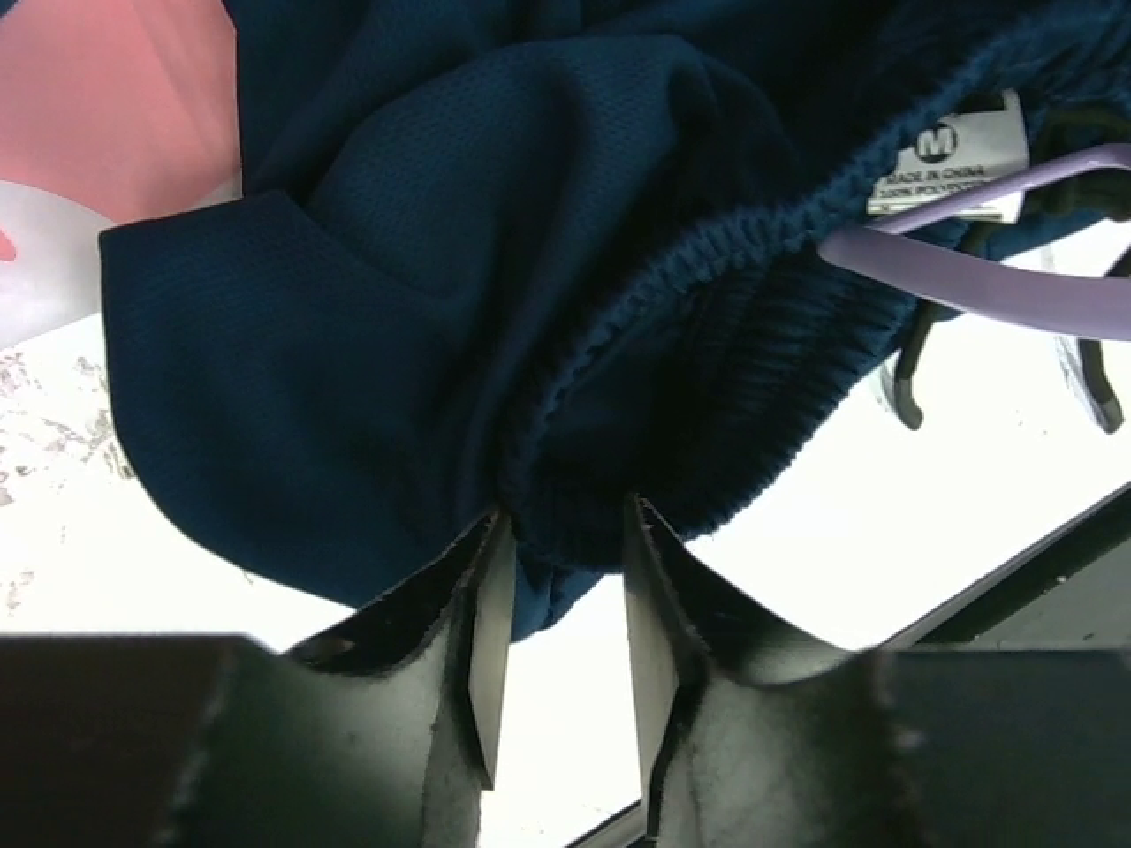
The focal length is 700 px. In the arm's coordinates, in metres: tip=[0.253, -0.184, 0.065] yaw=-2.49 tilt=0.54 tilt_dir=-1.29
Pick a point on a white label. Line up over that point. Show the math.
White label: pixel (972, 149)
Where the gripper would land: (562, 500)
Gap right in the picture ≈ 0.091 m
Gap up in the picture ≈ 0.073 m
Picture right, in the arm's axes = (cos(yaw), sin(yaw)) = (cos(-2.49), sin(-2.49)) = (-0.795, -0.606)
Picture up, in the arm's axes = (-sin(yaw), cos(yaw)) = (0.606, -0.795)
Move = gap right * picture right + gap up * picture up = 0.091 * (-0.795, -0.606) + 0.073 * (0.606, -0.795) = (-0.028, -0.113) m
Goal = tip + move = (0.253, -0.184) + (-0.028, -0.113) = (0.225, -0.297) m
Distance to move = sqrt((-0.028)^2 + (-0.113)^2) = 0.116 m
Lined up already (within 0.02 m)? 0.116 >= 0.02, so no
